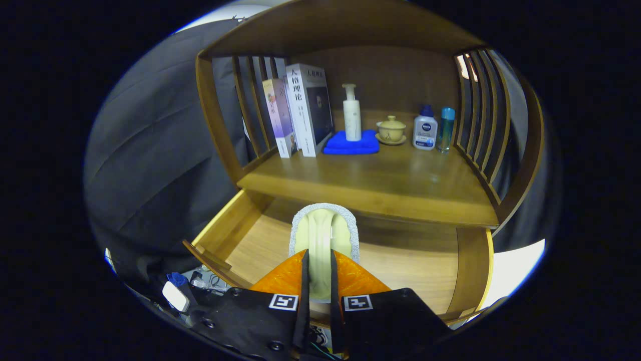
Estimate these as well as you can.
### Which is closer to where the photo was taken from, point <427, 106> or point <238, 125>?
The closer one is point <427, 106>.

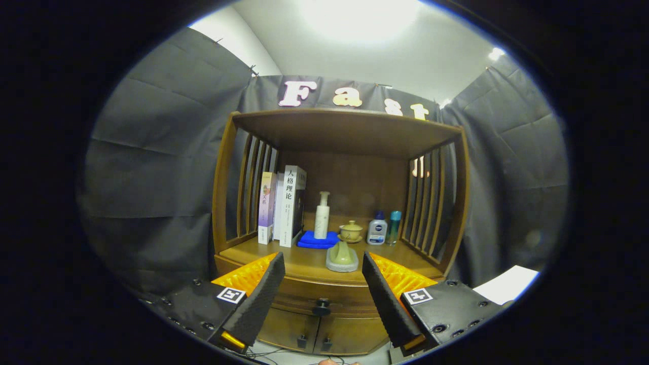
### Which is closer to where the photo was taken from, the small white-and-blue bottle located at <376, 230> or the scrub brush located at <342, 258>?
The closer one is the scrub brush.

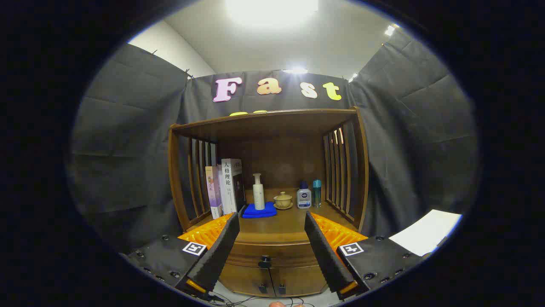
### Which is closer to where the photo was taken from, point <226, 218> or the white pump bottle located at <258, 192>?
The closer one is point <226, 218>.

